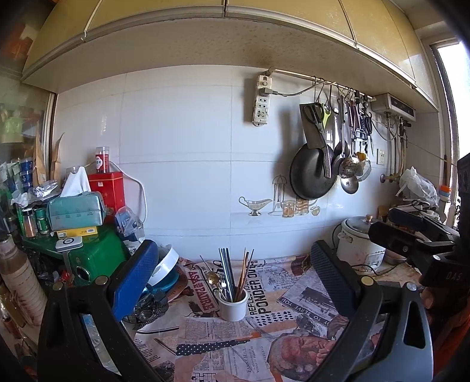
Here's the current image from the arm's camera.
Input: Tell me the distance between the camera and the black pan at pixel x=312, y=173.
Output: ~25.1 in.
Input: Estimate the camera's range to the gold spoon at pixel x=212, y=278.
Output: ~19.4 in.
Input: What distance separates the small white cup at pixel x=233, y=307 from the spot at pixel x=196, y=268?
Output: ~11.9 in.
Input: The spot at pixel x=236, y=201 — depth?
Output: ~27.4 in.
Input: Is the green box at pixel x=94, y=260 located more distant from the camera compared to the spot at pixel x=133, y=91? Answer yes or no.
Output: No.
